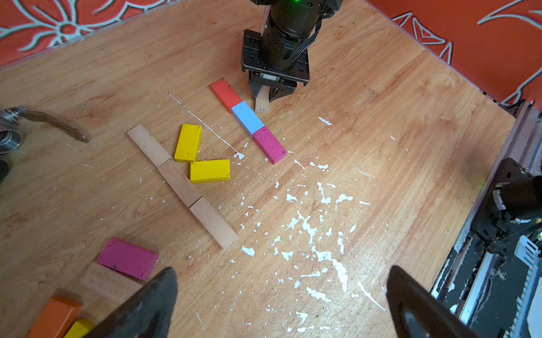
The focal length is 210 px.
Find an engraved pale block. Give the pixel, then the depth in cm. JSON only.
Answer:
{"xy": [107, 283], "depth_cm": 26.4}

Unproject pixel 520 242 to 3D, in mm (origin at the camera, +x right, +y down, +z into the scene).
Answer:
(440, 122, 346)

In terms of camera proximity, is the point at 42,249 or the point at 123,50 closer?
the point at 42,249

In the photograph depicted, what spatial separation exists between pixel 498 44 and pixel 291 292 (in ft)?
2.352

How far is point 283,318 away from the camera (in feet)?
0.911

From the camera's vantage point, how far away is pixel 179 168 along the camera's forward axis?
0.319m

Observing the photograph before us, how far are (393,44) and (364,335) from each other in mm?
581

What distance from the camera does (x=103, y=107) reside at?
35.3 centimetres

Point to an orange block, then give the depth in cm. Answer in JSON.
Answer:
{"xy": [52, 321], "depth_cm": 24.8}

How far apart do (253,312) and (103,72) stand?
0.445 meters

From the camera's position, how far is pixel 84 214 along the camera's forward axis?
11.72 inches

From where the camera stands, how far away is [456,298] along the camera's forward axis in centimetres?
30.8

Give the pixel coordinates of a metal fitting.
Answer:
[2,132]

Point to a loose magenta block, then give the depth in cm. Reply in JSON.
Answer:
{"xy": [127, 258], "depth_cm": 27.4}

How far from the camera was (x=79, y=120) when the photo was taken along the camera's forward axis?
34.1 cm

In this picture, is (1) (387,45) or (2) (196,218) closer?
(2) (196,218)

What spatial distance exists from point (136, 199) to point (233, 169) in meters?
0.143

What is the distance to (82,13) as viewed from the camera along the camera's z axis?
394mm

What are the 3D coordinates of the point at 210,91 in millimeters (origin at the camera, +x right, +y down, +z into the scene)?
(-112, -137, 387)

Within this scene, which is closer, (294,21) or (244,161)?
(294,21)

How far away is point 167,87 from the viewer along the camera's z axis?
0.380 meters
